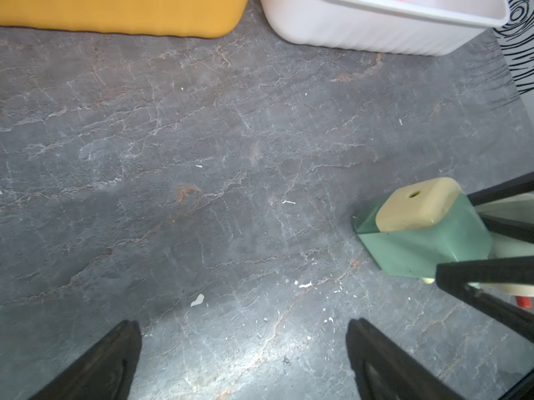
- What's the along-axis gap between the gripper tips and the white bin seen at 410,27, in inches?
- Approx. 9.8 inches.
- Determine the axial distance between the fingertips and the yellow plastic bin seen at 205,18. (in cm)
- Roughly 17.8 centimeters ahead of the tips.
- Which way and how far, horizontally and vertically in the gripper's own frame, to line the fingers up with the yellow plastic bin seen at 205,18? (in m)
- It's 0.032 meters to the left and 0.134 meters up in the gripper's frame.
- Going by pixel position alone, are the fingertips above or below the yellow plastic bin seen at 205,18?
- In the photo, the fingertips are below the yellow plastic bin seen at 205,18.
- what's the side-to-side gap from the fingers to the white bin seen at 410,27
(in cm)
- 19.2 centimeters to the right or so.
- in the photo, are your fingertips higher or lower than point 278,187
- In the photo, the fingertips appear lower than point 278,187.
